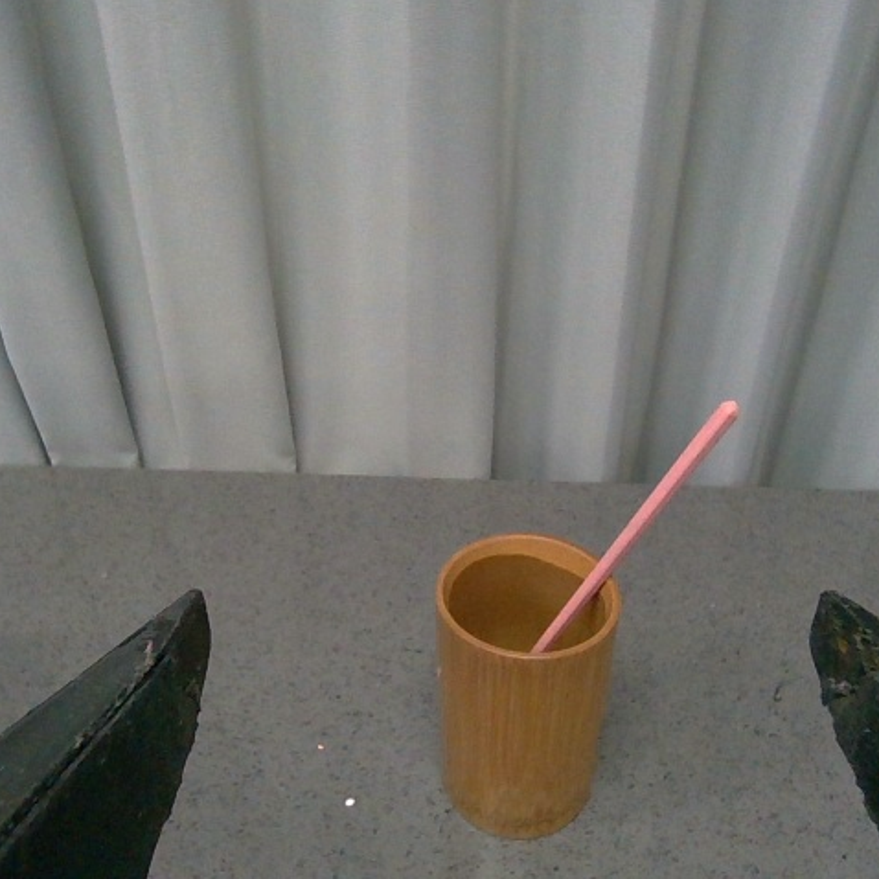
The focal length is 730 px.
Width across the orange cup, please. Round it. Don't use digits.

seven centimetres

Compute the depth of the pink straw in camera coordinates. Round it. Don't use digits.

thirty centimetres

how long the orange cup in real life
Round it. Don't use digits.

fifteen centimetres

